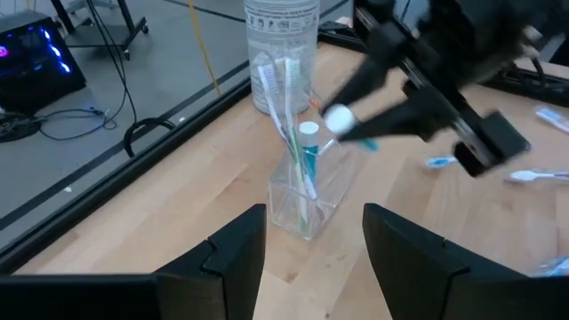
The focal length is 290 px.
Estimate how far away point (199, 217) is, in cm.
35.1
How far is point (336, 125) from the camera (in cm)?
22.8
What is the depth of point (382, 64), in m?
0.225
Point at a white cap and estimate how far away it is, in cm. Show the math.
Pixel: (340, 120)
Endpoints: (330, 108), (348, 130)
Span in the image = √((348 - 330)² + (130 - 108)²) = 28 px
Physical span ≈ 2.3 cm
Distance from the camera = focal length × physical span / span in the image = 290 × 2.3 / 28 = 23.8 cm
